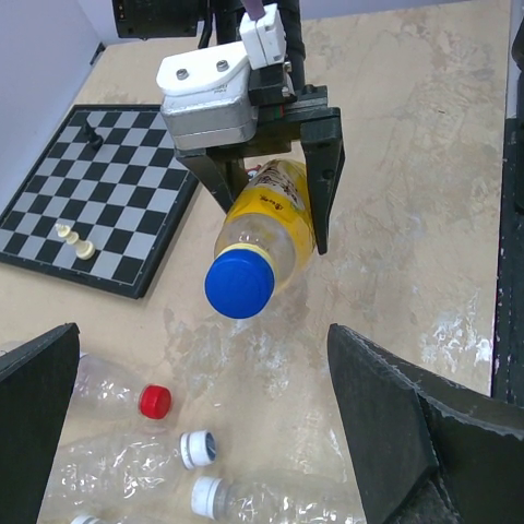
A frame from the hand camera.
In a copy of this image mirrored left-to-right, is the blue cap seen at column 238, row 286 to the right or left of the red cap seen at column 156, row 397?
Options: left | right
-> left
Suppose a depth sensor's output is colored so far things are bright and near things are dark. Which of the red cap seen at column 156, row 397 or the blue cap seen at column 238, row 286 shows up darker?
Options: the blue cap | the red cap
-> the blue cap
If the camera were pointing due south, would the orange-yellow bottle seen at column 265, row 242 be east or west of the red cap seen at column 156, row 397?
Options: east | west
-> west
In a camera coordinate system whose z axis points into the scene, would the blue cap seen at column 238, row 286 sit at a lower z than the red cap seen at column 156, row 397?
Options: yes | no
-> yes
